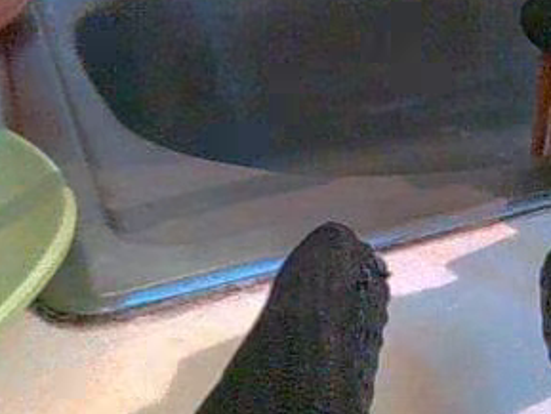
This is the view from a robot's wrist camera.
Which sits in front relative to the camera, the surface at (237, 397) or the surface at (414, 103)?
the surface at (237, 397)

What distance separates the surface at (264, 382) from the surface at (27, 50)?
32.5 cm

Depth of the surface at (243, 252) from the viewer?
19.3 cm

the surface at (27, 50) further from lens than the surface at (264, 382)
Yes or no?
yes

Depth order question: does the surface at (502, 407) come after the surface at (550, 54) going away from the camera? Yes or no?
no

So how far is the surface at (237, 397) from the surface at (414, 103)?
55.3 cm

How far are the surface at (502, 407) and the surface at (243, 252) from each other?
7.8 cm

